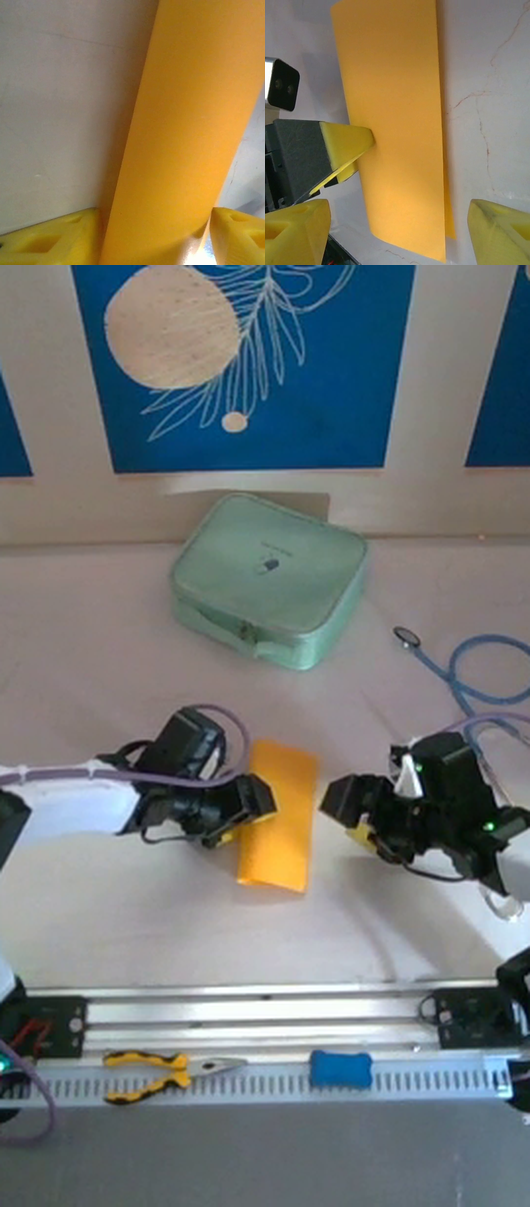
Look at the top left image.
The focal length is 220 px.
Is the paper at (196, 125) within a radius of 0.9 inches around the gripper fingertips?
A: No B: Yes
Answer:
A
